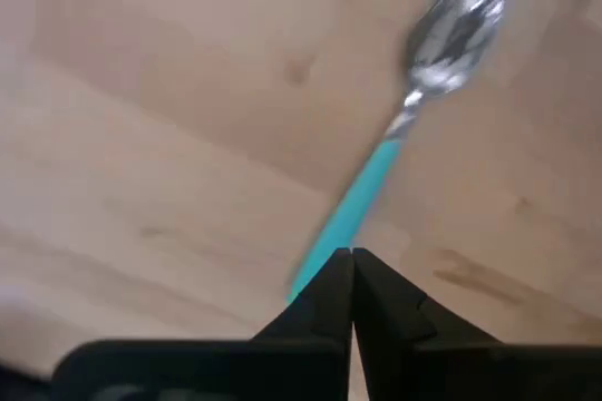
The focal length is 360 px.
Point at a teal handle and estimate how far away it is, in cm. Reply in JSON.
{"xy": [342, 226], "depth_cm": 21.6}
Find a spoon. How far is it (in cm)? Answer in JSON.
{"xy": [454, 31], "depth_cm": 18.5}
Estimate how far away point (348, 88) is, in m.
0.20
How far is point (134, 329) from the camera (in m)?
0.23
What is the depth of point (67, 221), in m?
0.21
